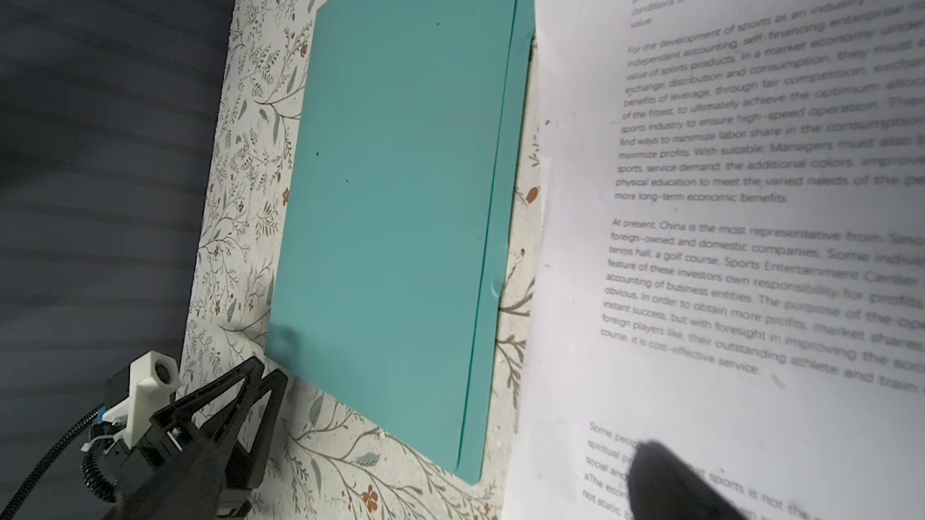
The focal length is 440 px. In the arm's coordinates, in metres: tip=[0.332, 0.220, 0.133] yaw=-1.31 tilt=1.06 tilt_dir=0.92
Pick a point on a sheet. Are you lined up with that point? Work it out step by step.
Sheet: pixel (807, 284)
Where the gripper would land, going straight down: (646, 417)
Gap right in the image ≈ 0.057 m
Gap up in the image ≈ 0.042 m
Image right, in the arm's axes = (cos(yaw), sin(yaw)) = (cos(-1.31), sin(-1.31)) = (0.258, -0.966)
Image up, in the arm's axes = (-sin(yaw), cos(yaw)) = (0.966, 0.258)
Move = gap right × image right + gap up × image up = 0.057 × (0.258, -0.966) + 0.042 × (0.966, 0.258) = (0.055, -0.044) m
Target = tip + move = (0.332, 0.220) + (0.055, -0.044) = (0.387, 0.176) m
Distance to move = √(0.055² + (-0.044)²) = 0.070 m
Lined up (within 0.02 m)? 0.070 ≥ 0.02, so no
